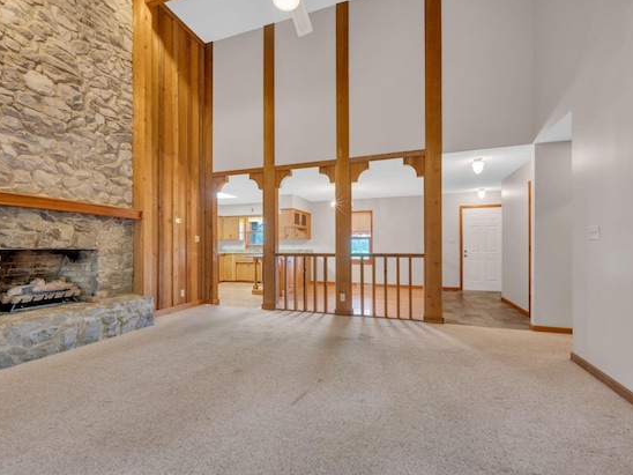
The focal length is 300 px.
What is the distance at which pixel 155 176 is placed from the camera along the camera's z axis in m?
4.21

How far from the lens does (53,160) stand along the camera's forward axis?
3.10 m

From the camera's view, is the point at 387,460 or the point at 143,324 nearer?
the point at 387,460

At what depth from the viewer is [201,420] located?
1695mm

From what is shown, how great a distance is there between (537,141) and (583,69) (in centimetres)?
106

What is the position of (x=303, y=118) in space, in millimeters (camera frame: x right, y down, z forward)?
(-210, -1788, 4537)

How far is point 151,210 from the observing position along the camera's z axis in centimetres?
409

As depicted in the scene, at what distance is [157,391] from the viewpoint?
6.69 ft

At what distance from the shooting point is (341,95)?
432 centimetres

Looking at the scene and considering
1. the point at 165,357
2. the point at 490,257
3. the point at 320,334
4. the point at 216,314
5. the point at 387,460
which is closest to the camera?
the point at 387,460

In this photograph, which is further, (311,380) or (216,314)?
(216,314)

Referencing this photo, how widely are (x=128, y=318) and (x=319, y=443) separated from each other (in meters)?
2.94

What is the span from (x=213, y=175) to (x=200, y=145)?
21.1 inches

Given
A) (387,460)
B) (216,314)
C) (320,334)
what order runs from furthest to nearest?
(216,314), (320,334), (387,460)

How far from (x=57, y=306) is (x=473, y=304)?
6025 millimetres

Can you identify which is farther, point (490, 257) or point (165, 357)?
point (490, 257)

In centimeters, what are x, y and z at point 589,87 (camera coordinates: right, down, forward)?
(223, -123, 255)

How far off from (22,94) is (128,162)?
1.19 m

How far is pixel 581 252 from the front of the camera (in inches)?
104

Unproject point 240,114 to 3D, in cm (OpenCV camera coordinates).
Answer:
(-125, -201, 492)

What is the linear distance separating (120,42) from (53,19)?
76 centimetres

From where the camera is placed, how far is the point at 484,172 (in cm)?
526

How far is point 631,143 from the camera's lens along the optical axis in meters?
2.05
